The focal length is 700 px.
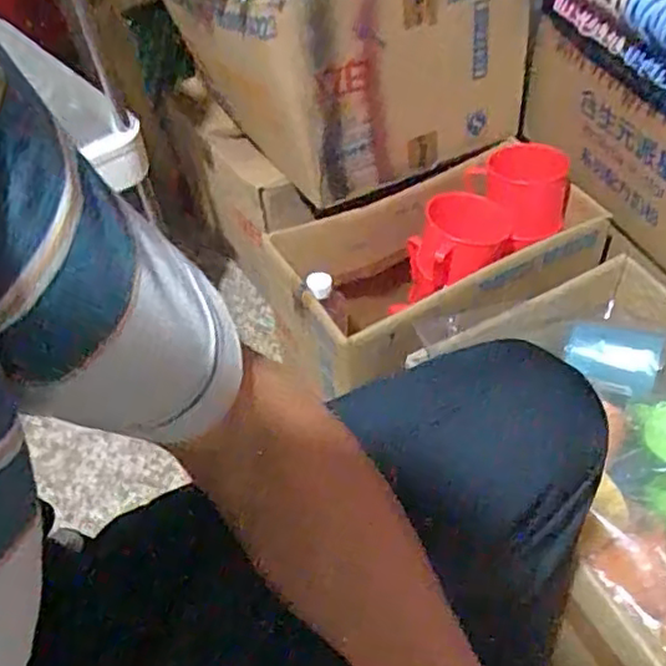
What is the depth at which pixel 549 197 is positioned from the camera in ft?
2.846

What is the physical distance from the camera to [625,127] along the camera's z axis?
812 mm

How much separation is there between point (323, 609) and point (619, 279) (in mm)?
617

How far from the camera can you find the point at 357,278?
0.958 metres

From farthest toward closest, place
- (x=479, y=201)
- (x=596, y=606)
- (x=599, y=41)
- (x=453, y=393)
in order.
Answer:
(x=479, y=201), (x=599, y=41), (x=596, y=606), (x=453, y=393)

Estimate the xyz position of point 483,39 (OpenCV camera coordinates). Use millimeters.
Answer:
(188, -355, 895)

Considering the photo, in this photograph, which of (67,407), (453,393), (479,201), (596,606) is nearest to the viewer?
(67,407)

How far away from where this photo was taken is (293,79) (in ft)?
2.684

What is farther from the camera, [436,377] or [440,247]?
[440,247]

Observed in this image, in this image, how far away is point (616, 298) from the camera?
32.10 inches

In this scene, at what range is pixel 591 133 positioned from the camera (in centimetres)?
88.0

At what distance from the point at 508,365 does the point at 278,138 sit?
58.0 cm

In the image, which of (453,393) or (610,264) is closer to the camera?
(453,393)

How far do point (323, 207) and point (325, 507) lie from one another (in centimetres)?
63.5

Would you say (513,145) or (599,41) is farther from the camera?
(513,145)

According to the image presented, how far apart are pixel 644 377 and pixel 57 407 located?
0.673 m

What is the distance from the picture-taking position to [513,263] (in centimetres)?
81.6

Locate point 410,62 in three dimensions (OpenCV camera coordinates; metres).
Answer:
(0.097, -0.324, 0.894)

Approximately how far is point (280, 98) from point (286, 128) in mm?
42

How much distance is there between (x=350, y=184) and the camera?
94.0 centimetres

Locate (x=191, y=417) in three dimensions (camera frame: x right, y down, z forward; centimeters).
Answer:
(-5.9, 3.7, 30.2)

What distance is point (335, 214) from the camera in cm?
92.0

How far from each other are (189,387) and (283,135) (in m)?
0.650
